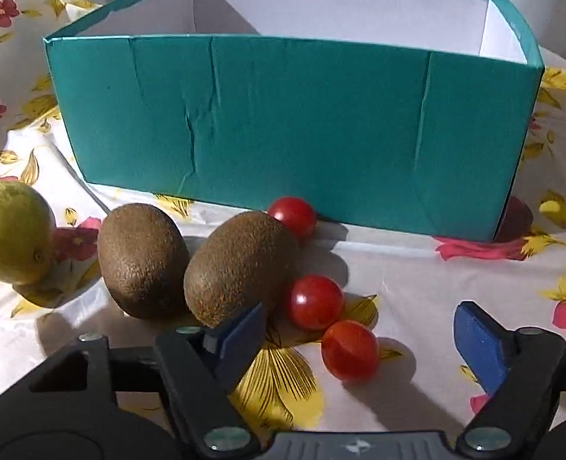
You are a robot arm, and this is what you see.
Q: Give me the range from the camera to the green-yellow guava-like fruit at (8, 232). Answer in centimeters. No need to be exact.
A: I'd say 20 cm.
Q: How far away does the spot at pixel (563, 246) sit from the point where this was shot (centimeters)? No need to be exact.
A: Estimated at 23 cm.
Q: Figure out whether the spot at pixel (214, 123) or the spot at pixel (428, 425) is nearer the camera.
A: The spot at pixel (428, 425).
Q: Given the spot at pixel (7, 101) and the spot at pixel (99, 177), return the one closer to the camera.
A: Pretty sure it's the spot at pixel (99, 177).
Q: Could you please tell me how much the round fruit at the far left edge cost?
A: I'm afraid the photo can't tell me what that fruit cost.
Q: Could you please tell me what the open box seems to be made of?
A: It seems to be made of cardboard.
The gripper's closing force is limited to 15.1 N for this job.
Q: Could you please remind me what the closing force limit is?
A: 15.1 N
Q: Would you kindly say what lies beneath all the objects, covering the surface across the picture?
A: A floral-patterned cloth
